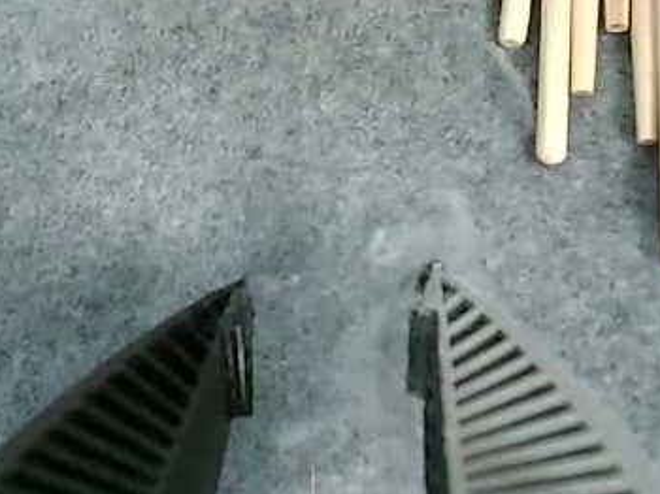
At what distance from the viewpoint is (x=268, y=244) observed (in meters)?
0.175

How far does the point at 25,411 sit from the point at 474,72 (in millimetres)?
117

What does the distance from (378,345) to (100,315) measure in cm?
5.9

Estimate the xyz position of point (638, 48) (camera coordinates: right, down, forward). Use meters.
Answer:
(0.059, -0.038, 0.163)

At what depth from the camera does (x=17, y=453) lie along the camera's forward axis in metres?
0.096

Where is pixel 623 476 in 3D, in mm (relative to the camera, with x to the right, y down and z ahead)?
(30, 24, 92)

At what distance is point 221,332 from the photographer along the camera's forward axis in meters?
0.124

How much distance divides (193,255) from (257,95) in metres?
0.038

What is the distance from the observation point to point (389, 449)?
16.1 centimetres

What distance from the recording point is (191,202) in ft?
0.593

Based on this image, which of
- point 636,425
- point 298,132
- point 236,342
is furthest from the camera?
point 298,132

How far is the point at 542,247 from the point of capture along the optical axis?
0.163 metres

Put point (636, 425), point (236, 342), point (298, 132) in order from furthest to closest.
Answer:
point (298, 132), point (636, 425), point (236, 342)

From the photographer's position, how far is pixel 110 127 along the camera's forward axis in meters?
0.189

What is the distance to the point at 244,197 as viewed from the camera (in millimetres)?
178

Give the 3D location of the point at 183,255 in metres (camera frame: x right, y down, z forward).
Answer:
(-0.031, 0.002, 0.178)

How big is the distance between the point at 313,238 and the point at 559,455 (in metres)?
0.086

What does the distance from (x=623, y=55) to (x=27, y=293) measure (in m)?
0.133

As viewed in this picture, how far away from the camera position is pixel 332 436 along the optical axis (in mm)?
164

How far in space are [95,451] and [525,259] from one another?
0.094m

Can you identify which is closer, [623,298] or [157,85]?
[623,298]

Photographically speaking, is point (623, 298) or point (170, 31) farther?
point (170, 31)

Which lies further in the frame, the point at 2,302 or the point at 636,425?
the point at 2,302
